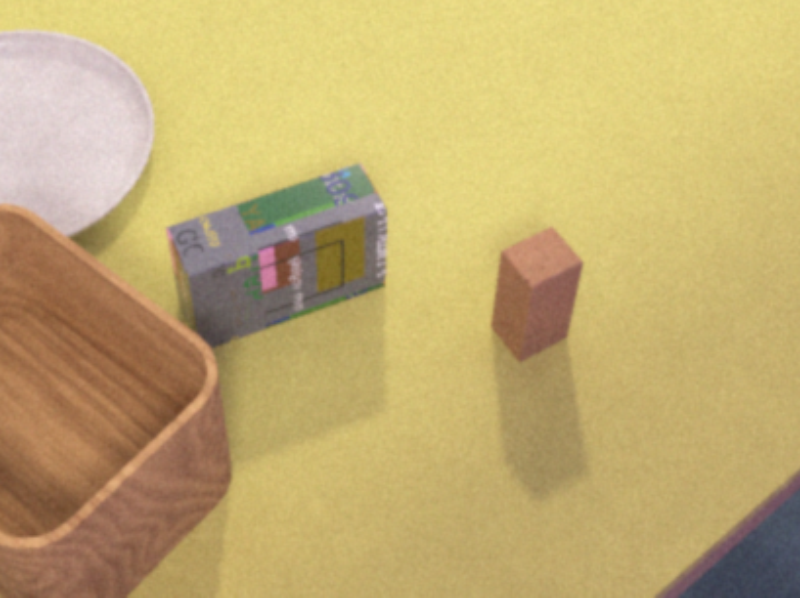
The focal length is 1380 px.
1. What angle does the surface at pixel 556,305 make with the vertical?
0°
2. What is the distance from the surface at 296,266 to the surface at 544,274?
0.124 m
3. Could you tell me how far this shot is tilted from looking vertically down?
35°
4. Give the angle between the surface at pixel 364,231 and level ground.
90°
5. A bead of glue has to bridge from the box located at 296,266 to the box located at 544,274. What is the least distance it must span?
0.061 m
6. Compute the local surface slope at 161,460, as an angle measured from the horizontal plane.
89°
